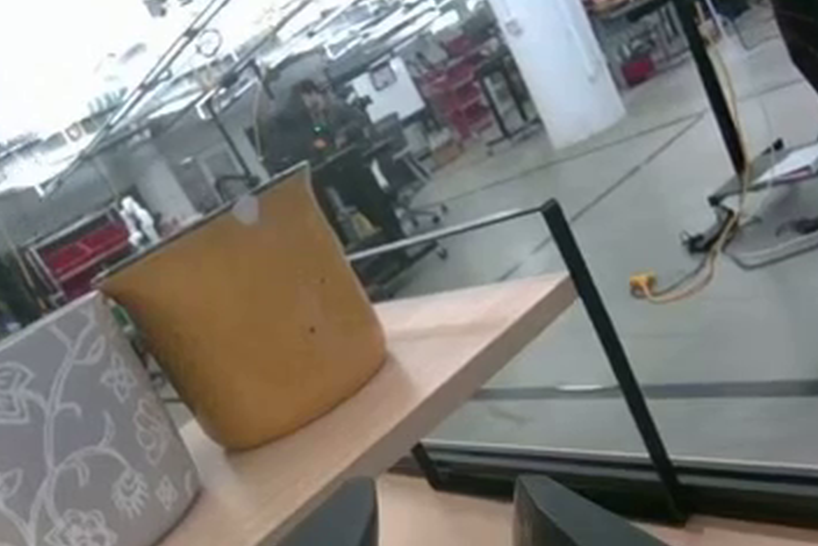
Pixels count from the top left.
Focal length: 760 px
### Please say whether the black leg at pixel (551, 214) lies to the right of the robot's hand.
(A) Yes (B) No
(A)

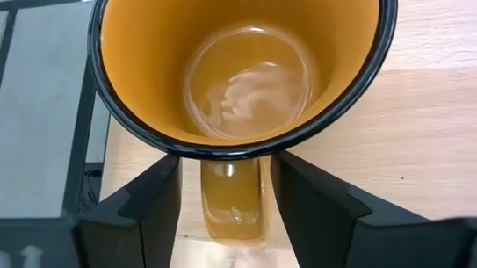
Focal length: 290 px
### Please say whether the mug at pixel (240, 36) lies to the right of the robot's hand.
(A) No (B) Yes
(B)

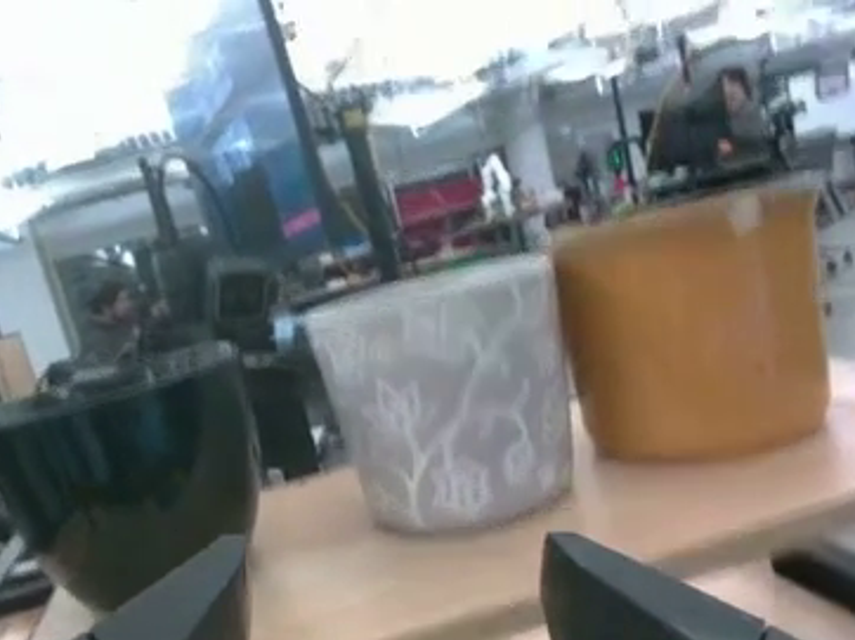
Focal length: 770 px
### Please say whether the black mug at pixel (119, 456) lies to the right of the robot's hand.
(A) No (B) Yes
(A)

